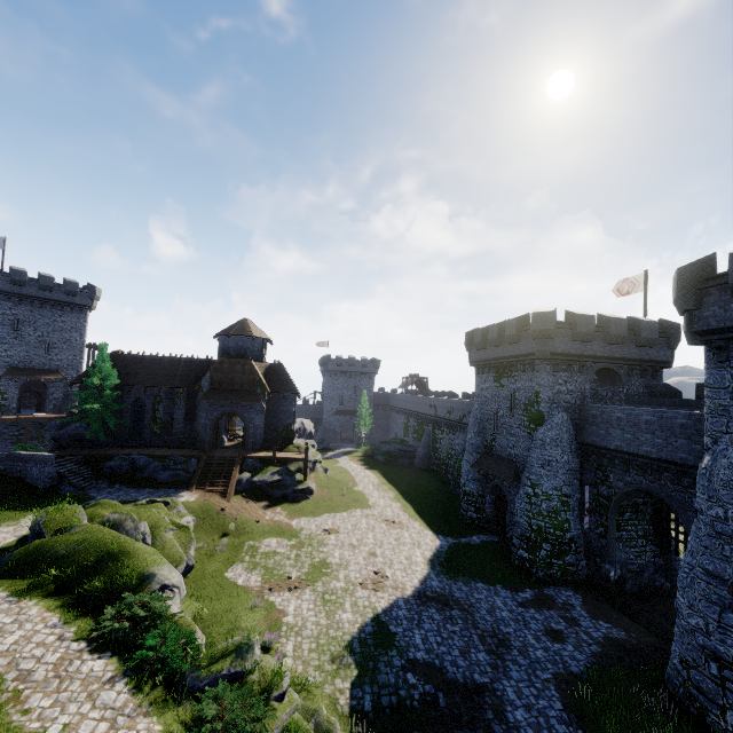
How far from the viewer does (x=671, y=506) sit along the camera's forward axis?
62.1 ft

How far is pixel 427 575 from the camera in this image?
2197 centimetres

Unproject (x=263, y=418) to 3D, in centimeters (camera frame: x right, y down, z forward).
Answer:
(-1023, 520, 3656)

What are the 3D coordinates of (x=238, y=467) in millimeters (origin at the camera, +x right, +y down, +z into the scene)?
(-11161, 8859, 32031)

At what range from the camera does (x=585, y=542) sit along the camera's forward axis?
24562mm

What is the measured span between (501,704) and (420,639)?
12.4ft

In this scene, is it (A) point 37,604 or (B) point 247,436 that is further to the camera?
(B) point 247,436

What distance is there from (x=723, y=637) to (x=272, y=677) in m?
15.6

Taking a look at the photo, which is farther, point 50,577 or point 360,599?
point 360,599

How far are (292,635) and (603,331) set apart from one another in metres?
25.8

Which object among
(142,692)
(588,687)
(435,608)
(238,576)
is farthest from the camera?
(238,576)

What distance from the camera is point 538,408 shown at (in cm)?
2516

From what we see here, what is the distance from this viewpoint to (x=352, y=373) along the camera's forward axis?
74.1 metres

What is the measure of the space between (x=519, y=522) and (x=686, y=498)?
9684 millimetres

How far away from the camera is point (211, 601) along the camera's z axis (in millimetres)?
17188

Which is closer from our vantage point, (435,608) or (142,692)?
(142,692)

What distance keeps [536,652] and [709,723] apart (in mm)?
5656

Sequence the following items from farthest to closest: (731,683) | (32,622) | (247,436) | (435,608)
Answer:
(247,436) → (435,608) → (731,683) → (32,622)

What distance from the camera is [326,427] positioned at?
72.6m

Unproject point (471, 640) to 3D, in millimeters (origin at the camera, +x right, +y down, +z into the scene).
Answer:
(4727, 12373, 16531)

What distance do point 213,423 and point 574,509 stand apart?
30871 mm

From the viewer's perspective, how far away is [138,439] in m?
37.0

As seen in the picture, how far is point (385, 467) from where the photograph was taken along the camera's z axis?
169ft
